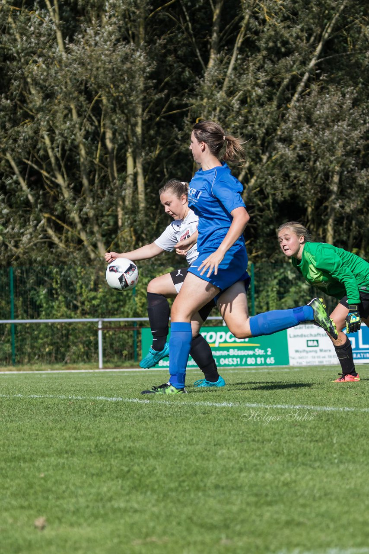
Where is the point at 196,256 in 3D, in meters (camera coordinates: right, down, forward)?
(0.12, -0.20, 13.98)

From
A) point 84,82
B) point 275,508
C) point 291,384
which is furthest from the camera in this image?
point 84,82

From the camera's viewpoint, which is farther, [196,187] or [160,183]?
[160,183]

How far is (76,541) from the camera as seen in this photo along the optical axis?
4633 millimetres

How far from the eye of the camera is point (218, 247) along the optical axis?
1121cm

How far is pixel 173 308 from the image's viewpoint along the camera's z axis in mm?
11734

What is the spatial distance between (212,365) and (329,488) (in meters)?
8.42

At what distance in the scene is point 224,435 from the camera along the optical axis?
25.3 feet

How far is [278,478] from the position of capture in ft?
19.3

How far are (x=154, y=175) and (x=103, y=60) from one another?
735 centimetres

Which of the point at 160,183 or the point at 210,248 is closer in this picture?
the point at 210,248

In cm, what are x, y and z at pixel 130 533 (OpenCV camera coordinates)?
(-18, 86, 472)

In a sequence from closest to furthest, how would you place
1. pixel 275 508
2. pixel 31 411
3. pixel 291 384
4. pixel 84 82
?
pixel 275 508
pixel 31 411
pixel 291 384
pixel 84 82

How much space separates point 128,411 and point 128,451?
2.71 meters

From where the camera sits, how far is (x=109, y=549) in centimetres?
445

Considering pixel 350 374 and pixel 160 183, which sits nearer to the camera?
pixel 350 374

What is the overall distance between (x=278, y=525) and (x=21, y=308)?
30459 millimetres

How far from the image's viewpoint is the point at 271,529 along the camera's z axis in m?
4.65

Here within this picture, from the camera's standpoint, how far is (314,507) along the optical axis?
510 cm

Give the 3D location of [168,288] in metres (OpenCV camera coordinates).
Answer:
(-0.15, 0.11, 13.84)

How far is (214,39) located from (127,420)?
101ft

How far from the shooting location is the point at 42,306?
3503 cm

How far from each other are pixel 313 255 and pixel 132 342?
70.1 feet
